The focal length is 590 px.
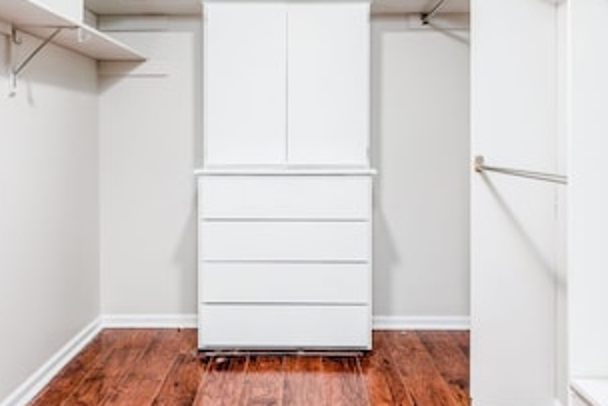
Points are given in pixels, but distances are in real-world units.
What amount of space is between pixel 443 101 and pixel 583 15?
216cm

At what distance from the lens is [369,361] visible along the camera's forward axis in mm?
3310

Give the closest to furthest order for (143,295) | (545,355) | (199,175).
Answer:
(545,355) < (199,175) < (143,295)

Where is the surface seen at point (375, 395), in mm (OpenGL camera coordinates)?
(328, -879, -2880)

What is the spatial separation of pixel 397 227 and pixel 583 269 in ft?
7.17

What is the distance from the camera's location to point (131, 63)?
11.9 ft

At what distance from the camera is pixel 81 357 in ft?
10.8

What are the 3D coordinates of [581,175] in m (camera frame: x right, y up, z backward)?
(0.73, 0.08, -1.56)

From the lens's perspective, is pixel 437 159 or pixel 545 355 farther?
pixel 437 159

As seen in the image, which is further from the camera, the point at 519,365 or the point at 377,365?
the point at 377,365

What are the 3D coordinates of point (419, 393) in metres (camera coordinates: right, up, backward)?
(0.54, -0.88, -2.91)

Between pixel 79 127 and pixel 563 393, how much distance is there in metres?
2.75

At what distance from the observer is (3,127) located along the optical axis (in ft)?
7.91

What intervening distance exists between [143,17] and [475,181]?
228 centimetres

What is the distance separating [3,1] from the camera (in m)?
1.93

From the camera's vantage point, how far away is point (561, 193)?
2485mm

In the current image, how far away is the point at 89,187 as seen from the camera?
3.49 metres

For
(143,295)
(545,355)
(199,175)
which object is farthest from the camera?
(143,295)

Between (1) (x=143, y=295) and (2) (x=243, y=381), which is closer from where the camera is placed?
(2) (x=243, y=381)

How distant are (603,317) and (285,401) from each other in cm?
159

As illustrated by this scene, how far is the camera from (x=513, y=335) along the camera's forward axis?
261 centimetres

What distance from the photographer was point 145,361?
3.25 meters

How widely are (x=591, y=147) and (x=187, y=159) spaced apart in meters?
2.62
